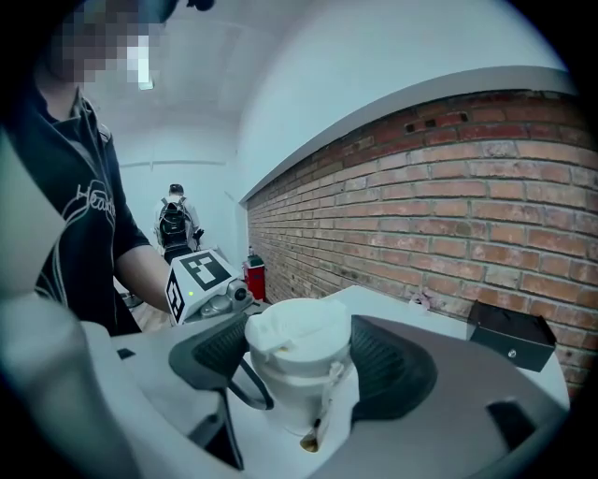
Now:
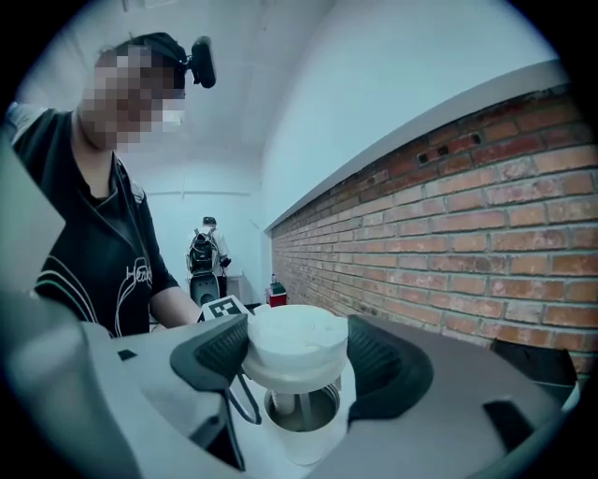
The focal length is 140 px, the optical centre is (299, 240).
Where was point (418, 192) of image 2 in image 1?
[402, 158]
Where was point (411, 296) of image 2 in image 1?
[392, 258]
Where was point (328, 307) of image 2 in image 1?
[308, 274]
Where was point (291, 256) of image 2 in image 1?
[269, 227]
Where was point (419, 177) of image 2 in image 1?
[404, 145]
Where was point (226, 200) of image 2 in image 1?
[199, 170]
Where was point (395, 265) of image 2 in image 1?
[377, 228]
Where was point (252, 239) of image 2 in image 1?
[227, 212]
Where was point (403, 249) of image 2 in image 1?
[385, 212]
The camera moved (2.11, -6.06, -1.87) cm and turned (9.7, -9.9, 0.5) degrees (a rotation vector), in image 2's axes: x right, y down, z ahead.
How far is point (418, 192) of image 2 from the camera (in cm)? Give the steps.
In image 1: (402, 158)
Lens distortion: too large to triangulate
Depth: about 37.4 cm
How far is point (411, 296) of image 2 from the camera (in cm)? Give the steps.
In image 1: (392, 258)
Lens distortion: too large to triangulate
Depth: about 39.3 cm
